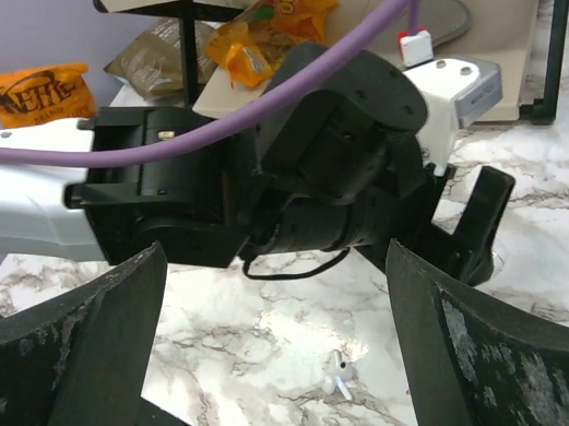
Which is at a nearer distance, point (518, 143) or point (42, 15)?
point (518, 143)

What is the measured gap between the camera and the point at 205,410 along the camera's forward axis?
1.465ft

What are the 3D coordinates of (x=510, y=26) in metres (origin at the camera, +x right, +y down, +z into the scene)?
(0.269, -0.222, 0.495)

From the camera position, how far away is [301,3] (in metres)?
0.61

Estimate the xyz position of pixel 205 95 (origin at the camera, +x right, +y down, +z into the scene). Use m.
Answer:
(-0.124, -0.186, 0.675)

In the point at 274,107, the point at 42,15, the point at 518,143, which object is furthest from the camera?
the point at 42,15

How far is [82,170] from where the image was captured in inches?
7.88

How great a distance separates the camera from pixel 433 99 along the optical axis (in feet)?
0.80

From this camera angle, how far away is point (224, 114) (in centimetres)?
64.5

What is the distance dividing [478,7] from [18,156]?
1.822 feet

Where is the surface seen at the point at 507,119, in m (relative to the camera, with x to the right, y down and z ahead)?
(0.238, -0.100, 0.448)

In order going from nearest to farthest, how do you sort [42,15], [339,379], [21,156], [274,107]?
[274,107]
[21,156]
[339,379]
[42,15]

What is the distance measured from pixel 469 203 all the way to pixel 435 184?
2.6cm

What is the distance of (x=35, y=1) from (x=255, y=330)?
693 millimetres

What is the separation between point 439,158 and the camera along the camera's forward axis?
26.3 cm

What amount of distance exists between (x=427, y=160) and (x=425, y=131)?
0.02 m

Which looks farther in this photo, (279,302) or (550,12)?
(550,12)

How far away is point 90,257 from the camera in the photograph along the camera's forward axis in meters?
0.22

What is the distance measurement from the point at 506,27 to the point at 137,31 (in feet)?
2.41

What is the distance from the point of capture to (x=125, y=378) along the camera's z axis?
11.5cm

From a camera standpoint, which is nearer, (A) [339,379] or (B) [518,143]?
(A) [339,379]

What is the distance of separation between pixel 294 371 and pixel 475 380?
373mm

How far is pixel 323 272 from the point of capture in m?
0.47
